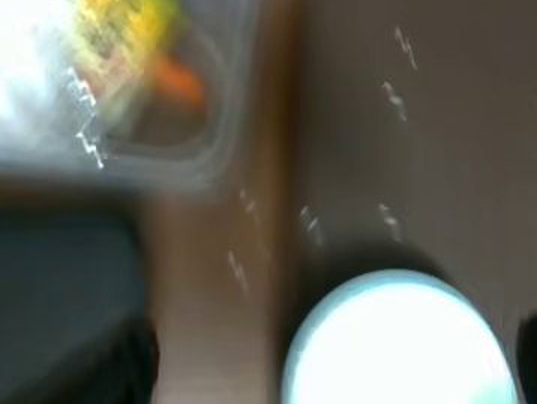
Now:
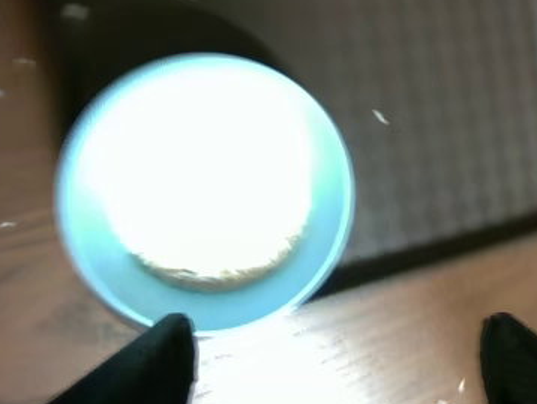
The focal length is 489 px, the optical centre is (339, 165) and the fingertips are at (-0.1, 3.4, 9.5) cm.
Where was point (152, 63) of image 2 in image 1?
[354, 277]
